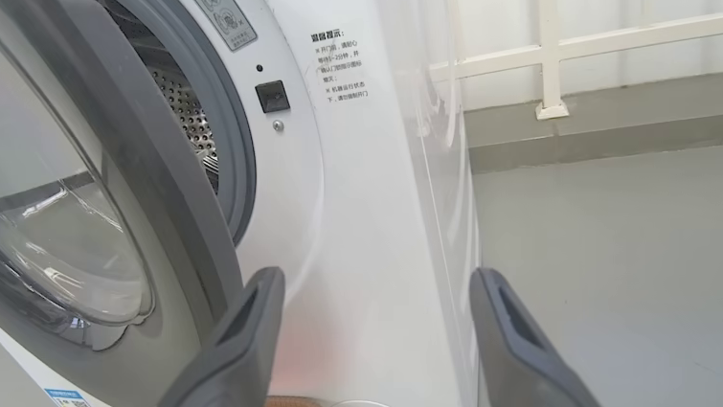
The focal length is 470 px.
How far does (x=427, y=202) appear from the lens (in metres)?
0.353

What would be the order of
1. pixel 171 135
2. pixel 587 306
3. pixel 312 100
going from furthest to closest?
pixel 587 306, pixel 312 100, pixel 171 135

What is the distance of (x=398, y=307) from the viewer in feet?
1.274

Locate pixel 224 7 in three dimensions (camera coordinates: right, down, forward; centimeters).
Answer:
(-9.0, -12.9, 30.8)

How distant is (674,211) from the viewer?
0.816 m

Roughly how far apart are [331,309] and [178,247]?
200 mm

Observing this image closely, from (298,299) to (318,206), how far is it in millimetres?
95

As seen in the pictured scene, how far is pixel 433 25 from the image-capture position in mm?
451

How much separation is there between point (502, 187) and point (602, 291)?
1.219 ft

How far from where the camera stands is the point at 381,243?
0.359 metres

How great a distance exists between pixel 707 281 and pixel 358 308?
0.557 m

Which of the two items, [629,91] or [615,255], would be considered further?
[629,91]

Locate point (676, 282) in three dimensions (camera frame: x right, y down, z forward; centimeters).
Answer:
(45.3, 11.5, 66.8)

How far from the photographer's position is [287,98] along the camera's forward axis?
332mm

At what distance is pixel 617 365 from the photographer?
574 millimetres

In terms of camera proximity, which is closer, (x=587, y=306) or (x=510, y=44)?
(x=587, y=306)

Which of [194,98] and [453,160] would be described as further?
[453,160]

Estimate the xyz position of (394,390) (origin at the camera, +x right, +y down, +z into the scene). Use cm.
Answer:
(3.1, 17.6, 44.3)

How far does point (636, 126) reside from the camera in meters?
0.949

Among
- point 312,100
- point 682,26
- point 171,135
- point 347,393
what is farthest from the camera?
point 682,26

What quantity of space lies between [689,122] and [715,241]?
317mm

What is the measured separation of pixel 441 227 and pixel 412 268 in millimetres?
59

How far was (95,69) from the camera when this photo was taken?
19.0cm
